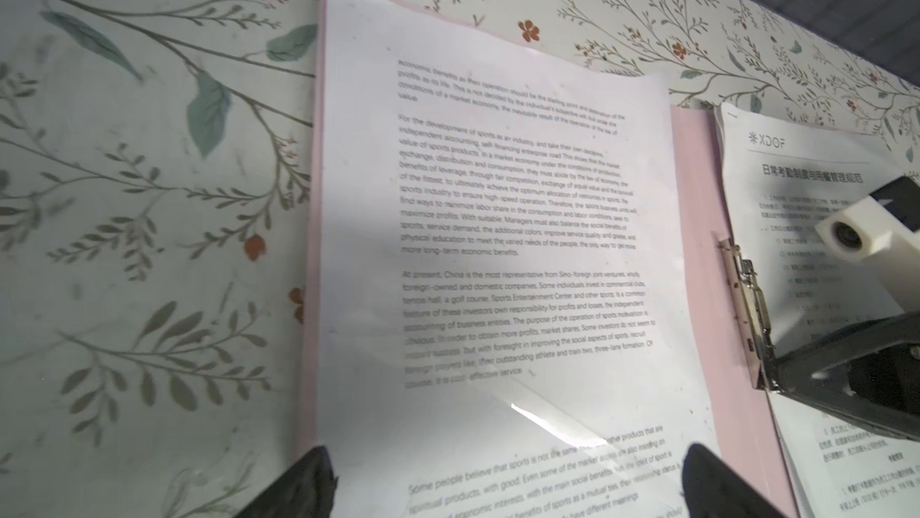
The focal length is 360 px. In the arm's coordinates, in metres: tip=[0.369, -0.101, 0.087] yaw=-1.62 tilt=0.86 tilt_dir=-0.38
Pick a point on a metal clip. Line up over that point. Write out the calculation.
Metal clip: pixel (747, 303)
Spot straight below the gripper: (446, 440)
Offset right in the picture ~ 0.198 m
Offset up in the picture ~ 0.071 m
Picture right, in the arm's axes = (cos(yaw), sin(yaw)) = (cos(-1.62), sin(-1.62)) = (-0.049, -0.999)
Picture up, in the arm's axes = (-sin(yaw), cos(yaw)) = (0.999, -0.049)
Move = offset right * picture right + offset up * picture up = 0.198 * (-0.049, -0.999) + 0.071 * (0.999, -0.049) = (0.061, -0.201) m
New position = tip + move = (0.369, -0.101) + (0.061, -0.201) = (0.430, -0.302) m
Length of the move = sqrt(0.061**2 + (-0.201)**2) = 0.210 m
Lined up to begin with (within 0.02 m)? 0.210 >= 0.02, so no
